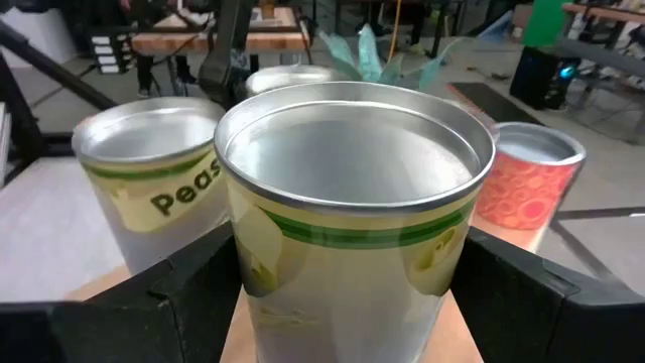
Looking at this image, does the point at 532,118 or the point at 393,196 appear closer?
the point at 393,196

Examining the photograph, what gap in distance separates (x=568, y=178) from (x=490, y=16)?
13.897 feet

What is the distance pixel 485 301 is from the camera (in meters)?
0.082

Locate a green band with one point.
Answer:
(353,238)

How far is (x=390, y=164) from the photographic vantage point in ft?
0.270

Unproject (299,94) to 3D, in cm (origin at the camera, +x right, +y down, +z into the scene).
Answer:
(-0.6, -2.8, 10.4)

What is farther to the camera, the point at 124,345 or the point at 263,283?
the point at 263,283

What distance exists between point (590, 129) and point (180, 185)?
3.343 meters

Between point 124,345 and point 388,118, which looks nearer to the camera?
point 124,345

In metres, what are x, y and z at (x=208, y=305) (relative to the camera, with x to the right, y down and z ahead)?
(-0.026, 0.028, 0.075)

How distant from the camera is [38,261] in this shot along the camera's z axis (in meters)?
0.409

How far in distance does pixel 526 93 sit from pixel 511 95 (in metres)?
0.153

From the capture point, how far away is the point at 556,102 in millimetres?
2752

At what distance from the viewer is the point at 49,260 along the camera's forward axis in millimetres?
409

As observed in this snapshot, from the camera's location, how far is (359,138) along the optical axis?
92 mm

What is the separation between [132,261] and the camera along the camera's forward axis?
16.9 centimetres

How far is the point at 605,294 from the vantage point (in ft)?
0.196

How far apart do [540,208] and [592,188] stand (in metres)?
2.212
